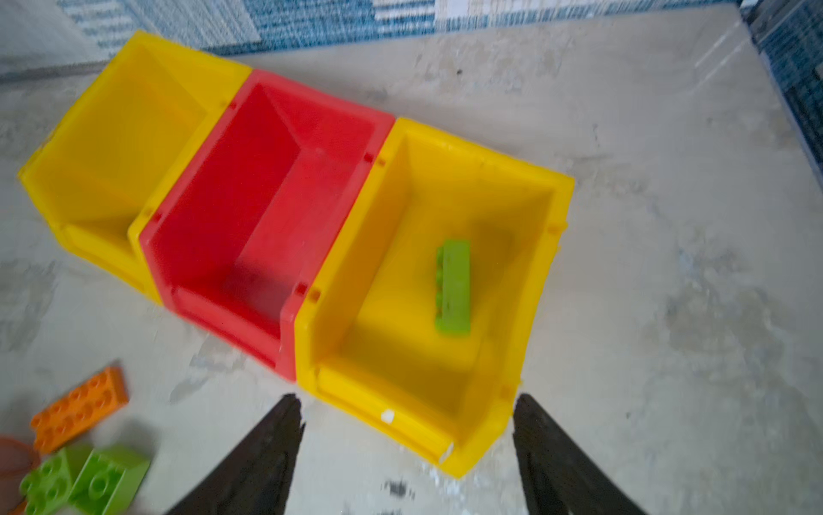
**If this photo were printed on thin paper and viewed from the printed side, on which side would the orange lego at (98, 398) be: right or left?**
left

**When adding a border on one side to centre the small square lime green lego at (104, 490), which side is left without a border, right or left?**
right

